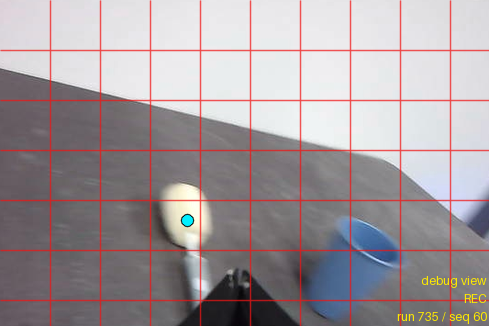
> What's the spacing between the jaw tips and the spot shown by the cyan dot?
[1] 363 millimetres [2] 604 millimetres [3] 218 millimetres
1
